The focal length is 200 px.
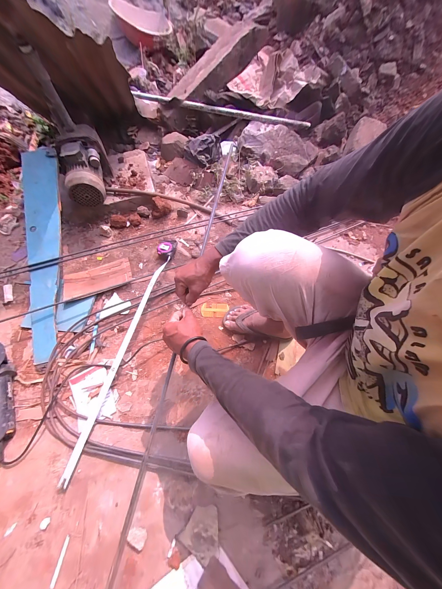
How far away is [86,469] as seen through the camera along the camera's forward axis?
1.824 feet

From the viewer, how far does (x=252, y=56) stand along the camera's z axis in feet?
3.570

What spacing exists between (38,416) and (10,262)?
2.068ft

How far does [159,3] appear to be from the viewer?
1.444m

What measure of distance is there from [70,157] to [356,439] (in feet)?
3.597

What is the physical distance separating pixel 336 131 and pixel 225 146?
54.6cm

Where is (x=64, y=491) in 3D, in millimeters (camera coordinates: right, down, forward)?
(-412, 519, 534)

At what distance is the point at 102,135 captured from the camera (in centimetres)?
111.0

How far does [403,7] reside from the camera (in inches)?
35.48

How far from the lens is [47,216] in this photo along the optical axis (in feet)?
2.503

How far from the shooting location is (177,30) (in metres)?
1.432

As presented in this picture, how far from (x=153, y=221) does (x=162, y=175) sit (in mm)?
295

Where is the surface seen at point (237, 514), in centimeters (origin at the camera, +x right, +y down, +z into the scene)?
(4.2, 56.2, 51.9)

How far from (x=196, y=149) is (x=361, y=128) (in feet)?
2.464

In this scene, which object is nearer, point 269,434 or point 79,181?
point 269,434

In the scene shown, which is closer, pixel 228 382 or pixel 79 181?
pixel 228 382

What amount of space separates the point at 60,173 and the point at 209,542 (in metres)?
1.378

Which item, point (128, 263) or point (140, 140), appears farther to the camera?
point (140, 140)

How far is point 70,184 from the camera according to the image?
29.24 inches

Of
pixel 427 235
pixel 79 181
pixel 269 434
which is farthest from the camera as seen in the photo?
pixel 79 181

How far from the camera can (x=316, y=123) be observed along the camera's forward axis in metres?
1.012

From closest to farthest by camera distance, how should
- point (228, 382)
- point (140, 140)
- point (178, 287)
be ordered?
1. point (228, 382)
2. point (178, 287)
3. point (140, 140)

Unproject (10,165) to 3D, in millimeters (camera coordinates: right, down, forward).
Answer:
(-1147, -703, 1107)
